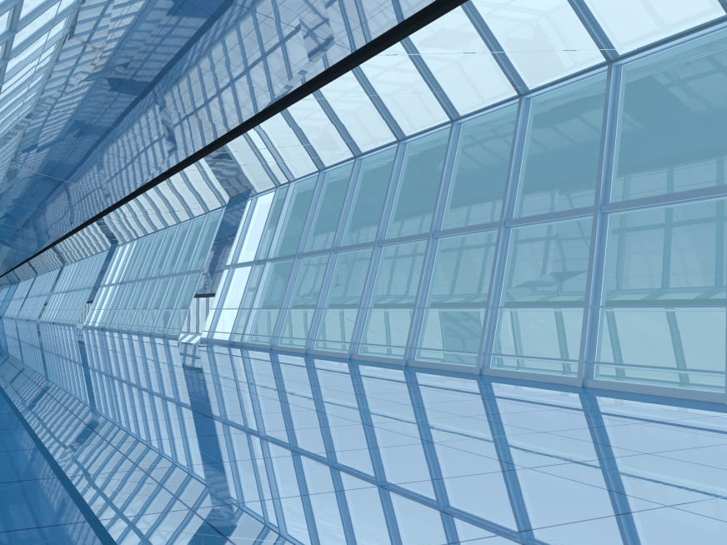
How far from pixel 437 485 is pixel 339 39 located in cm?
461

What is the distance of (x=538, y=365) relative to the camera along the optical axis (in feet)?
151

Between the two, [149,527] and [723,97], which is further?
[723,97]

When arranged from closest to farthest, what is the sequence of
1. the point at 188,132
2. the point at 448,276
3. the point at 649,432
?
1. the point at 649,432
2. the point at 188,132
3. the point at 448,276

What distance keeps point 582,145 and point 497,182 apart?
8.15 meters

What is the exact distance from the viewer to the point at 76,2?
23.9 feet

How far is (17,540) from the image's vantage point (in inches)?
125

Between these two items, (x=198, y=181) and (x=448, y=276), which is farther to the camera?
(x=448, y=276)

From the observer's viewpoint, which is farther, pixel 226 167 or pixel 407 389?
pixel 226 167

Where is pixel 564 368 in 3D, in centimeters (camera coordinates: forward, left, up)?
(4707, -1220, -549)

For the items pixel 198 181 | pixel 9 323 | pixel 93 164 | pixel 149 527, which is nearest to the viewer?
pixel 149 527

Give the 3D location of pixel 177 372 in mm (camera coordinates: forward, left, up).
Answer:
(11371, 2801, -1422)

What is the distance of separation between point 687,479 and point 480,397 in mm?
3906

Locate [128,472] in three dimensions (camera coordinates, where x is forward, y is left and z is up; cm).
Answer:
(444, 133, -108)

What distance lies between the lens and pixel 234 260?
20476 mm

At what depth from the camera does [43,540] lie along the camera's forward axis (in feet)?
10.4

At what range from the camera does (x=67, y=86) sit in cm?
1012

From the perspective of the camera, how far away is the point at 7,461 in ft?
15.4

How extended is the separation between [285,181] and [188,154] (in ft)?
24.7

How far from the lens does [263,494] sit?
13.0 ft

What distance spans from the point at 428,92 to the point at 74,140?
7093 millimetres

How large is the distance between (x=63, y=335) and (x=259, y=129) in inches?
776

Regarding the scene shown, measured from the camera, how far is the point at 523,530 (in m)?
3.41
